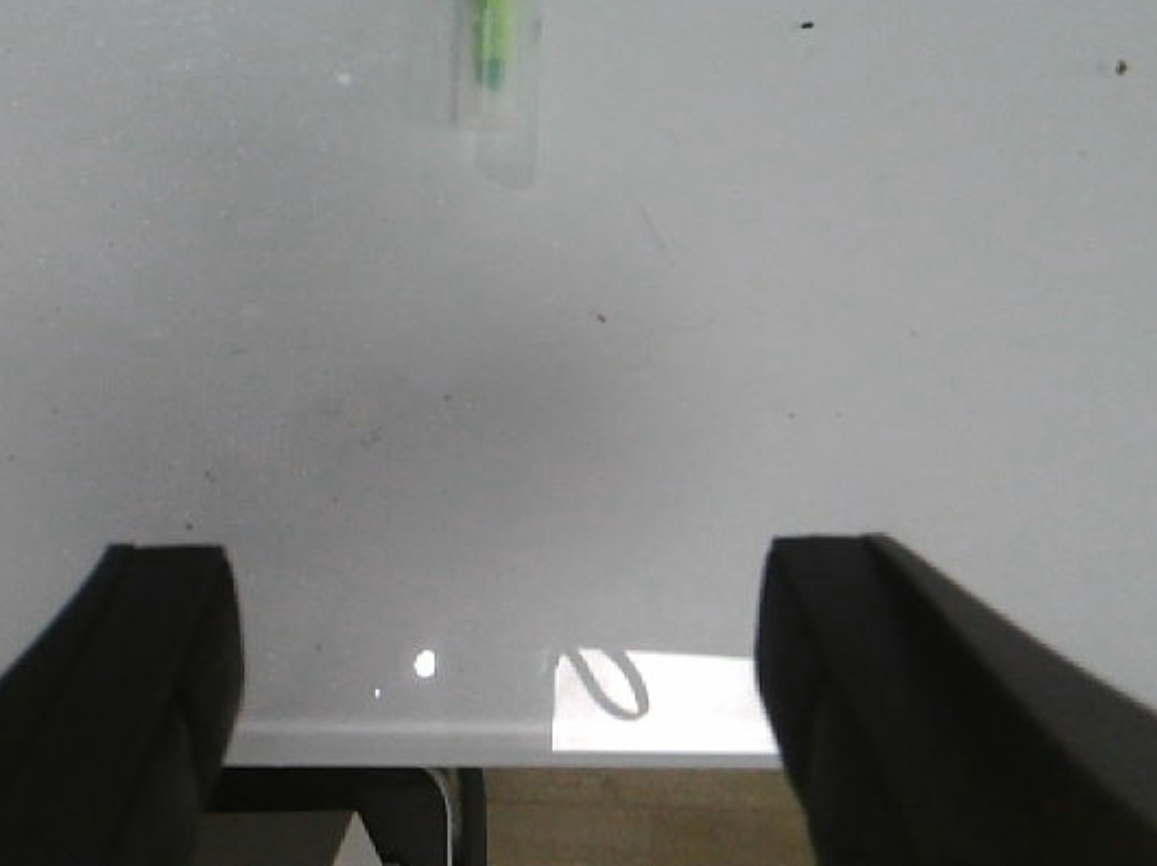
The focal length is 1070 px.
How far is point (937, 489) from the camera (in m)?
0.27
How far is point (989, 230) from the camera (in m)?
0.28
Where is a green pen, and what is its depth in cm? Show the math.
Pixel: (498, 29)
Opposite edges: (463, 7), (535, 10)
Size in pixels = √((535 − 463)² + (10 − 7)²) = 72 px
Physical size ≈ 1.9 cm
Depth = focal length × physical size ÷ size in pixels = 1070 × 1.9 ÷ 72 = 28.2 cm
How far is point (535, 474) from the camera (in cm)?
27.0
